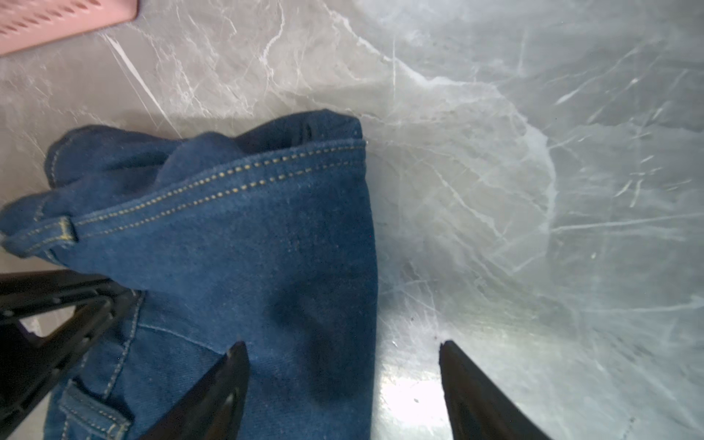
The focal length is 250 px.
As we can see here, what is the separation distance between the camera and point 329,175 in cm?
10.6

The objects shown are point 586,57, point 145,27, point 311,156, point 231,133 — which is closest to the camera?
point 311,156

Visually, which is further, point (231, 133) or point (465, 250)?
point (231, 133)

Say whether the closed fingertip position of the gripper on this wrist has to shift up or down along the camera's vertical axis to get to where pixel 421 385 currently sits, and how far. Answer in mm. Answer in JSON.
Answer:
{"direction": "down", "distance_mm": 40}

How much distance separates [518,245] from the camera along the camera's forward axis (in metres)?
0.130

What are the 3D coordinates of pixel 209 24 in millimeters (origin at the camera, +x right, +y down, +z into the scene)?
(-103, -136, 189)

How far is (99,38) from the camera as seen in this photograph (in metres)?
0.220

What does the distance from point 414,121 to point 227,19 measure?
159mm

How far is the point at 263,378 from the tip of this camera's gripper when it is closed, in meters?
0.049

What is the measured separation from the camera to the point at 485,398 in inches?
2.59

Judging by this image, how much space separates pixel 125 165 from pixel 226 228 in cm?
9.1

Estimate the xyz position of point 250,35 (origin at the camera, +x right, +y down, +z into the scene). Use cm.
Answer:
(-6.8, -12.1, 17.9)

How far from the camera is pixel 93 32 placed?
0.728 ft

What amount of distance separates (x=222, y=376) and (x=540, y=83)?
0.189 metres

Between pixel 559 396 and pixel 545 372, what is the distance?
0.012 meters

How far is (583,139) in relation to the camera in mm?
125

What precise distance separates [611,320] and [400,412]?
0.374 ft

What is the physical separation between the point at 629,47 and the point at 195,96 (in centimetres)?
26.4

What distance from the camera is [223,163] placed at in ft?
0.320

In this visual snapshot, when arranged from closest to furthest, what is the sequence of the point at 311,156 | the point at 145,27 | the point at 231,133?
the point at 311,156 → the point at 231,133 → the point at 145,27

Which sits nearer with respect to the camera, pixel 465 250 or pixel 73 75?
pixel 465 250

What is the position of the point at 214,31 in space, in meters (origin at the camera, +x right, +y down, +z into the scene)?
(-0.098, -0.129, 0.188)

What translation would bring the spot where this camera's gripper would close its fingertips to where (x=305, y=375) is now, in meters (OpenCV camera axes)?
(-0.016, 0.019, 0.018)

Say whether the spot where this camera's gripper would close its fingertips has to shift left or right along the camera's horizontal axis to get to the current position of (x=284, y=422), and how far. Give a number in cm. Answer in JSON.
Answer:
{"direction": "left", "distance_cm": 2.6}

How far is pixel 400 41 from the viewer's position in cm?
15.1

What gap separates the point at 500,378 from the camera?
0.422 ft

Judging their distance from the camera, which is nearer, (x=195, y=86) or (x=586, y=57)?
(x=586, y=57)
